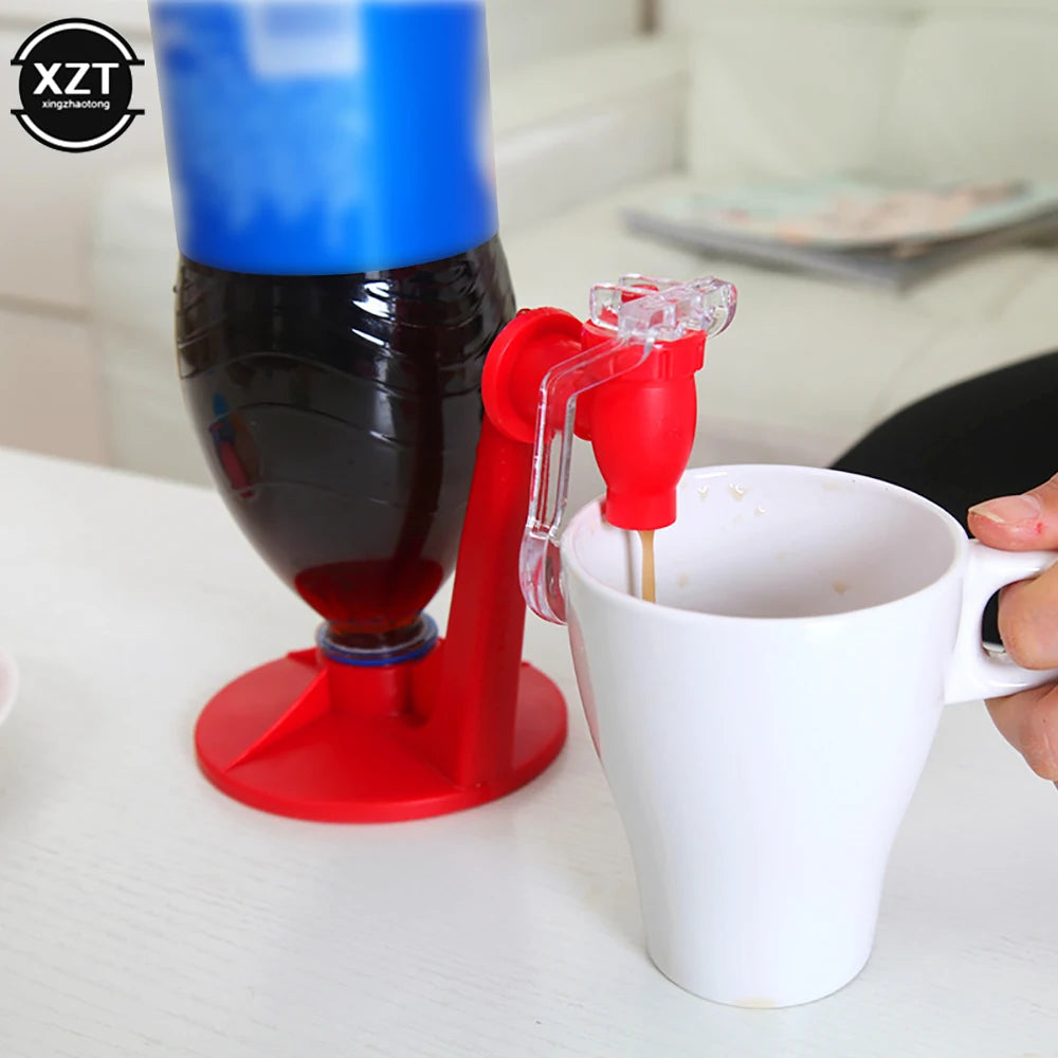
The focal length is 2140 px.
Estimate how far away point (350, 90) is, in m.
0.555
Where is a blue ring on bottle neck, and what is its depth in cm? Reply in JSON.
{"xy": [380, 652], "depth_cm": 64.7}
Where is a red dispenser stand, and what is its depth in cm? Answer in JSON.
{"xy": [432, 694], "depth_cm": 64.7}
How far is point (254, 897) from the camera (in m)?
0.576
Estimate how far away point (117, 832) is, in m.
0.606
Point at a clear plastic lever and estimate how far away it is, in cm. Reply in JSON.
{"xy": [588, 370], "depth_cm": 52.4}
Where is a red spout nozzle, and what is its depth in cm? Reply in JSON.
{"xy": [644, 431], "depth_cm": 52.0}
